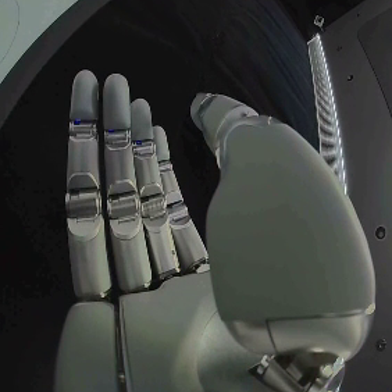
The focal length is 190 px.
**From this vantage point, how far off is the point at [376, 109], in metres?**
1.218

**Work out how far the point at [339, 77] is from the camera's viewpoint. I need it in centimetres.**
165.5

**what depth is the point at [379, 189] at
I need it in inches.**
45.3

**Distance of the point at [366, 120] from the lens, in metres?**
1.321

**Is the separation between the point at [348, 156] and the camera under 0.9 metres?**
no

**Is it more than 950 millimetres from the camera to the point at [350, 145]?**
yes

